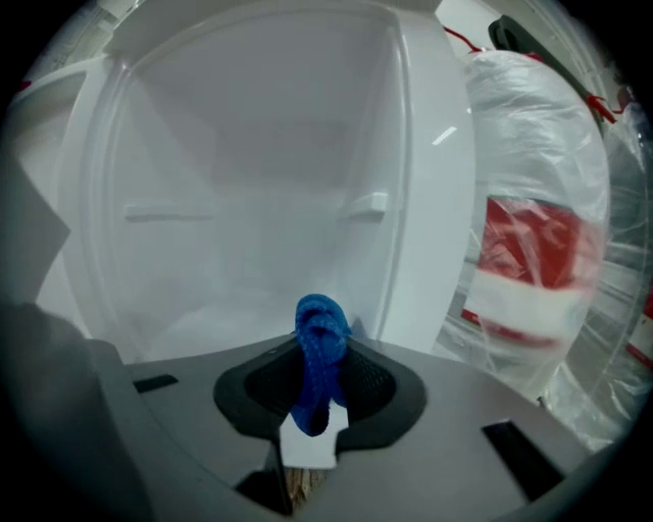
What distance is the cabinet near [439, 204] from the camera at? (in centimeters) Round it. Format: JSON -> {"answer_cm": 6}
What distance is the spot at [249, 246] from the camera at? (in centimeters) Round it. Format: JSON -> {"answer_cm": 22}
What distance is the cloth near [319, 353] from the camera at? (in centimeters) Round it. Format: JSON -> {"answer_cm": 9}
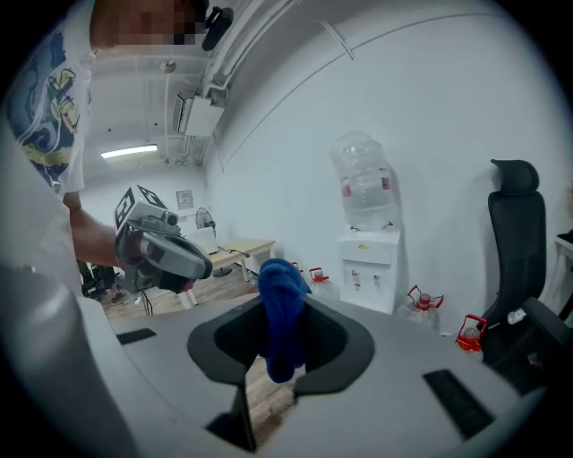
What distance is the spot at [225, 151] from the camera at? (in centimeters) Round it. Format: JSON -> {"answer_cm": 219}
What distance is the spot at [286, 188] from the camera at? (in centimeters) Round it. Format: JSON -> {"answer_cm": 130}
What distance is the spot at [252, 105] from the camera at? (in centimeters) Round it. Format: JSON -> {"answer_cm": 141}
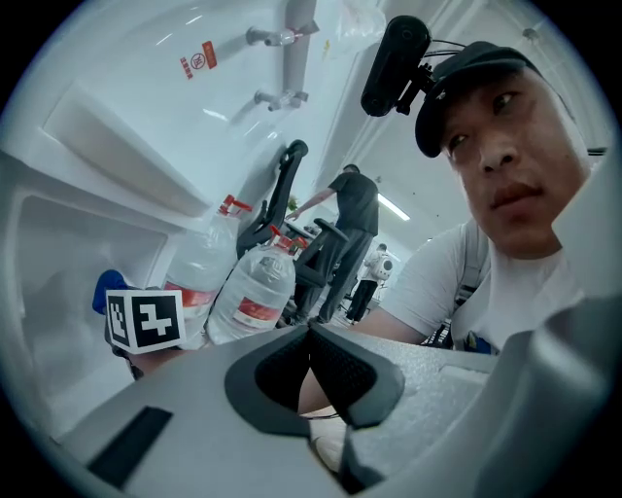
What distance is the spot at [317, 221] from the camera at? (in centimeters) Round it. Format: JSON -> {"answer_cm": 81}
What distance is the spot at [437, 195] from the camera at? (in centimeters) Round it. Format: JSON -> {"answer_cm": 308}
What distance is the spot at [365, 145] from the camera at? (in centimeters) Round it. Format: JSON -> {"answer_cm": 244}
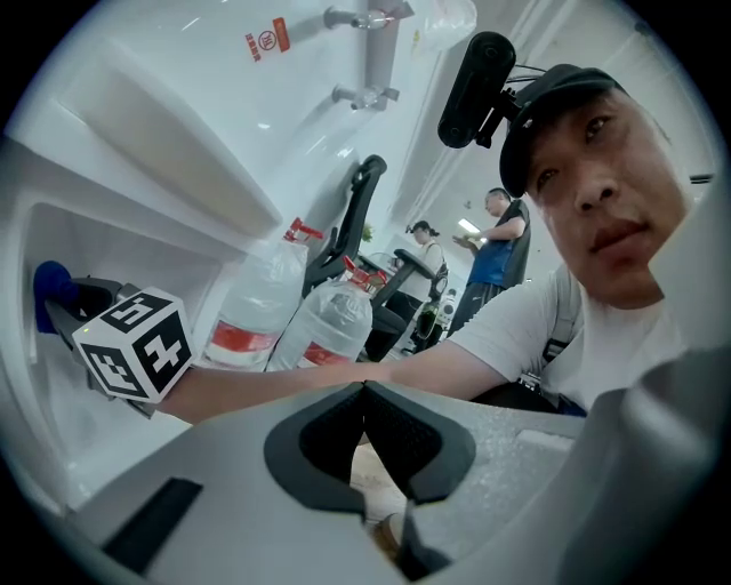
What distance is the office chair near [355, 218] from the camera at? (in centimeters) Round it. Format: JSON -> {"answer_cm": 75}
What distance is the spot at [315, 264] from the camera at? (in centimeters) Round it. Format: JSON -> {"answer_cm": 83}
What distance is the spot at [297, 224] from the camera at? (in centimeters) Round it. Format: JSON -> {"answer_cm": 41}
